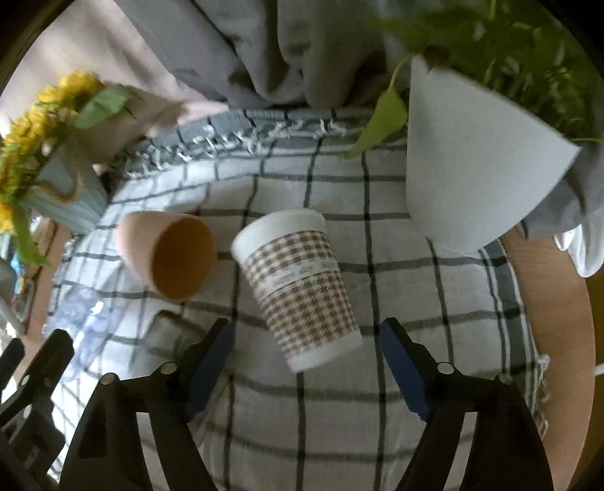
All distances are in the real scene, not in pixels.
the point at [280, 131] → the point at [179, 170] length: 0.152 m.
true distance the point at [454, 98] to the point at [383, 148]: 0.202 m.
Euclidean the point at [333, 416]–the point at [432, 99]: 0.233 m.
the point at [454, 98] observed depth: 0.085 m.
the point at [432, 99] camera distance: 0.101 m.
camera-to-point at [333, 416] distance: 0.150 m.
